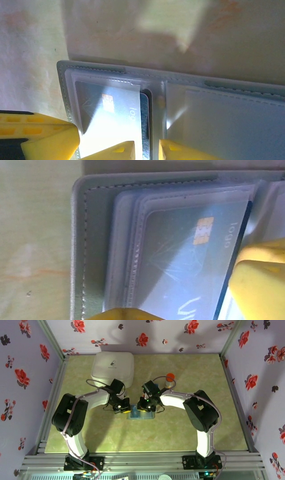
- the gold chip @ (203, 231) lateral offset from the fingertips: right by 3.1 centimeters
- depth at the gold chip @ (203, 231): 10.2 centimeters
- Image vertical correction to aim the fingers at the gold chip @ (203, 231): up
